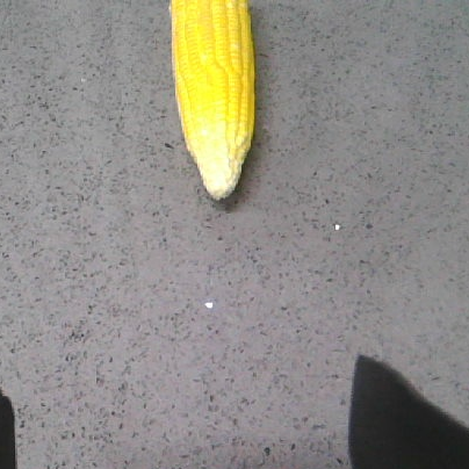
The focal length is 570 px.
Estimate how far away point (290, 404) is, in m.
0.26
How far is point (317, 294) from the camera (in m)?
0.29
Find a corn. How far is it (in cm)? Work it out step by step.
Location: (210, 29)
Edge pixels: (178, 100), (254, 97)
Size in the image = √((254 - 178)² + (100 - 97)²) = 76 px
Physical size ≈ 4.3 cm
Distance from the camera = focal length · physical size / size in the image = 570 · 4.3 / 76 = 32.2 cm
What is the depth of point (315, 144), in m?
0.35
